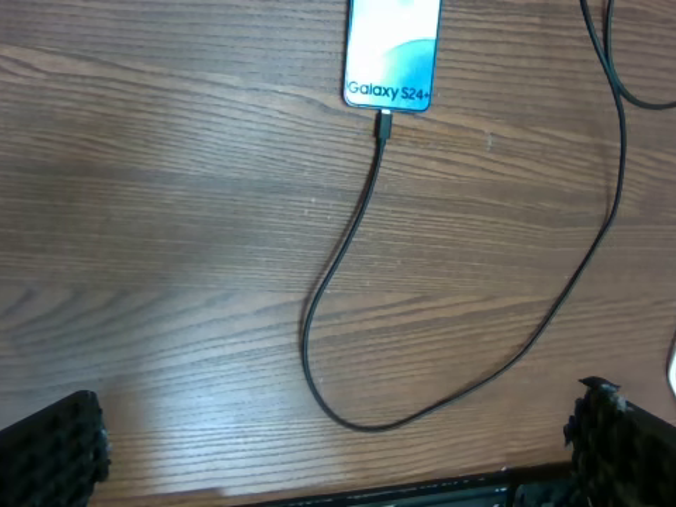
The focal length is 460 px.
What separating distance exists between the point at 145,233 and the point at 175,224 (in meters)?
0.022

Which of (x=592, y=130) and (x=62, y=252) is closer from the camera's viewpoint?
(x=62, y=252)

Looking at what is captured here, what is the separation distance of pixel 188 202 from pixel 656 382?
589 millimetres

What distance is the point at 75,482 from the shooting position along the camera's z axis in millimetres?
81

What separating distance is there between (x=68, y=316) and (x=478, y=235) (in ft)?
1.155

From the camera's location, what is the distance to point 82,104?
30.4 centimetres

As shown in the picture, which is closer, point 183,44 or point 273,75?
point 183,44

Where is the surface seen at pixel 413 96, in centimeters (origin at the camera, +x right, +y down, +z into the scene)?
(6.0, -12.7, 37.1)

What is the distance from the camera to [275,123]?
34.9 centimetres

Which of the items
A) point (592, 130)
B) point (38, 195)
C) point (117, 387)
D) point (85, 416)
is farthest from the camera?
point (592, 130)

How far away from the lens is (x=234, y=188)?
13.77 inches

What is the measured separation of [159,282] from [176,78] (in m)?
0.151

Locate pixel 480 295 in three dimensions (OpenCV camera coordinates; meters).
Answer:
(0.139, 0.040, 0.450)

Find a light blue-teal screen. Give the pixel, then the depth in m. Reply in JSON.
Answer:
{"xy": [393, 52], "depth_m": 0.358}

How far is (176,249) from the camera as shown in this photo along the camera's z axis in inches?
13.65

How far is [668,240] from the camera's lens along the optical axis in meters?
0.518

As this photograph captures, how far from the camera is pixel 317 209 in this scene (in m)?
0.376

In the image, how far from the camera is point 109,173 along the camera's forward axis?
31.9 centimetres
